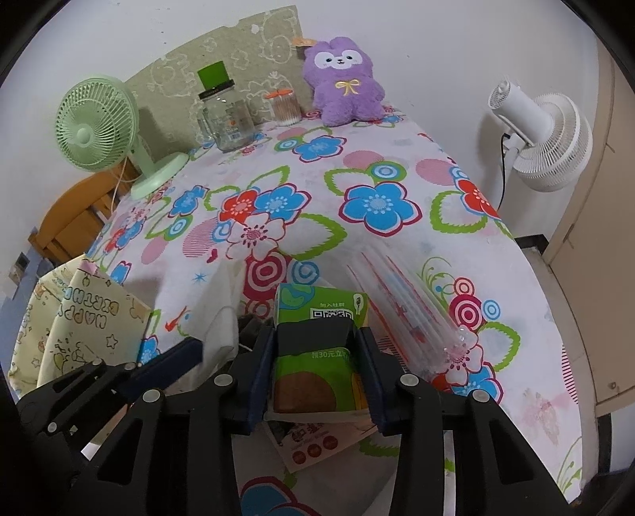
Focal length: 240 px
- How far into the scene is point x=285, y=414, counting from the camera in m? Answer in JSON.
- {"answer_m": 0.091}
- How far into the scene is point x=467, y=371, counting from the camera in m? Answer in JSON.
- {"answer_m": 0.125}
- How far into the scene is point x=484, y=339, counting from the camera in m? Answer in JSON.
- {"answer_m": 0.133}
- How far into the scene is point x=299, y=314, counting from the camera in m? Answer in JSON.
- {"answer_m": 0.117}
